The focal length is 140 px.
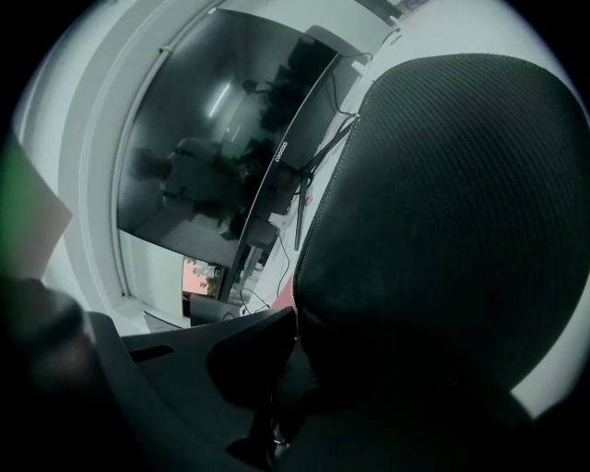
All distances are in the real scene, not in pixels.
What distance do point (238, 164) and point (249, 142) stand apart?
0.050m

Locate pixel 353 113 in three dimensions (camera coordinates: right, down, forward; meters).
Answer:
(0.138, -0.309, 0.267)

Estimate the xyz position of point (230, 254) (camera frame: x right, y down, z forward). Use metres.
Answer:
(-0.169, 0.042, 0.329)

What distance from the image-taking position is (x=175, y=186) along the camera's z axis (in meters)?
0.233

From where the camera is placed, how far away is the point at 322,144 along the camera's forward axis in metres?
0.361

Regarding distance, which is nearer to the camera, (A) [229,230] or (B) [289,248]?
(A) [229,230]

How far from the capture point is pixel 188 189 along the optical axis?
0.801 ft

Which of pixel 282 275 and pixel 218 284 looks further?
pixel 218 284

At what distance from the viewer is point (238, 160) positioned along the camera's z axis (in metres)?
0.250

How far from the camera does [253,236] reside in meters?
0.458

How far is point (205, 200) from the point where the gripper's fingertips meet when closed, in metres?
0.282

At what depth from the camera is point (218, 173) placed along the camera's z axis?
9.84 inches

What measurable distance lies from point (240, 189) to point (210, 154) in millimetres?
95

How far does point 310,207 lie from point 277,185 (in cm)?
13.1

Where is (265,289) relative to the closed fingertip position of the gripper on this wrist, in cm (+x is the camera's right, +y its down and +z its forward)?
(-9.8, 11.0, 32.2)

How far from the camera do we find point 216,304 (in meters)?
0.546

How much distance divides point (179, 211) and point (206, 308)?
1.663 ft

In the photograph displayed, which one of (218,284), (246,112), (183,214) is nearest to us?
(246,112)

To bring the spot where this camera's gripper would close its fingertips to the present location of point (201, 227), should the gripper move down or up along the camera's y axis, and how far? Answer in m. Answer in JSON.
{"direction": "up", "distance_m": 0.078}

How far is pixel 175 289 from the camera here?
2.586ft

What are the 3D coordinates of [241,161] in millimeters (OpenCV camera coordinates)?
(-115, -155, 252)

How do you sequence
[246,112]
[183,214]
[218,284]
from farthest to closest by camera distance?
[218,284] > [183,214] > [246,112]

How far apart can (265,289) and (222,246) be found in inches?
7.49

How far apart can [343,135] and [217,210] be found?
0.322 m

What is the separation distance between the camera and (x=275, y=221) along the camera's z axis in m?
0.448

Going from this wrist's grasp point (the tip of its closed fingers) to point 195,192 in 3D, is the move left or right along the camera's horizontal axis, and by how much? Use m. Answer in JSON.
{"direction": "left", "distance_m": 0.209}

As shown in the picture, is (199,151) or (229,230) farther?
(229,230)
